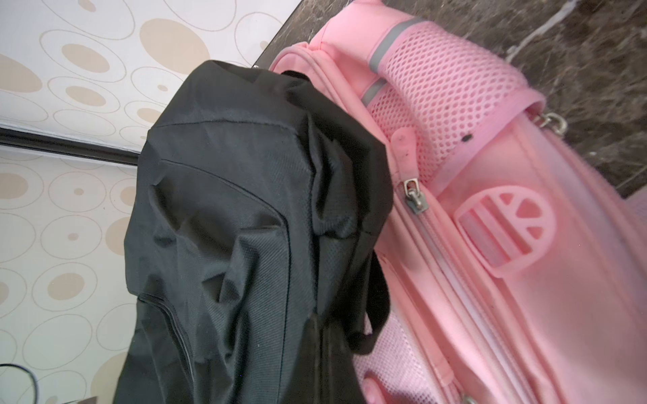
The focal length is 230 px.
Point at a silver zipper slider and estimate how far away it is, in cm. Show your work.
Pixel: (416, 201)
Edges: (407, 179), (421, 212)
Span in the image = √((421 - 407)² + (212 - 179)²) = 36 px
Actual span ≈ 1.8 cm
Depth = focal length × actual span / span in the image = 230 × 1.8 / 36 = 11.5 cm
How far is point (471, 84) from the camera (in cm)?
10.6
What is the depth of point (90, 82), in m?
0.447
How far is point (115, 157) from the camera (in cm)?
65.7
